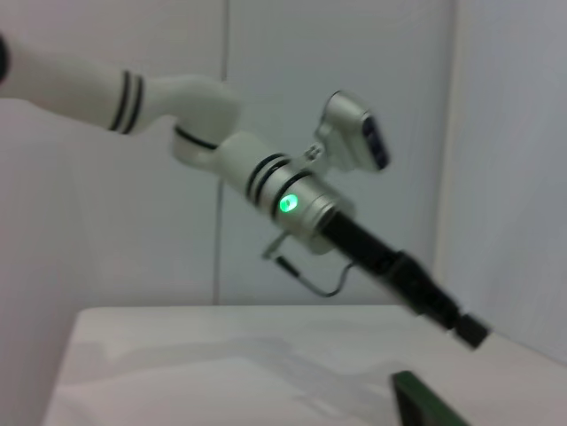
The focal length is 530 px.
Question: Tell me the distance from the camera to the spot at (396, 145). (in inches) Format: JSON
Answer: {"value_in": 35.0}

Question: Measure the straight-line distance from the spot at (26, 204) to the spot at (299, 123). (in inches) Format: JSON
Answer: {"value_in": 15.9}

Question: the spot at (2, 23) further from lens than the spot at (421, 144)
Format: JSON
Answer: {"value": false}

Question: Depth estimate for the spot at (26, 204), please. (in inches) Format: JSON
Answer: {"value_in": 29.0}

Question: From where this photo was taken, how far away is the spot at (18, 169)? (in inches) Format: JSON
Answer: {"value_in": 28.5}

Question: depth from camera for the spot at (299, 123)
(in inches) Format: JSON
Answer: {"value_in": 32.6}

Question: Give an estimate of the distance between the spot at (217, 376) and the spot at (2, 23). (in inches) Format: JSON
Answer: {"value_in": 20.4}

